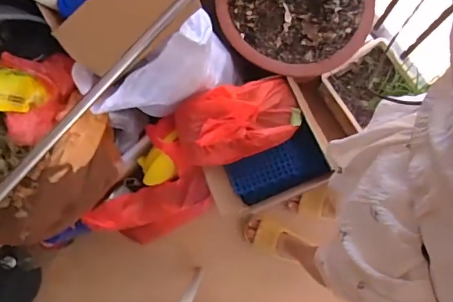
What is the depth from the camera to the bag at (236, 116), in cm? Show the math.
Edges: (178, 140), (294, 97)
True size parallel to the image plane ≈ 31.3 cm
Apparent size = √((294 − 178)² + (140 − 97)²) = 124 px
Focal length ≈ 430 px
Distance = focal length × true size / apparent size = 430 × 31.3 / 124 = 108.5 cm
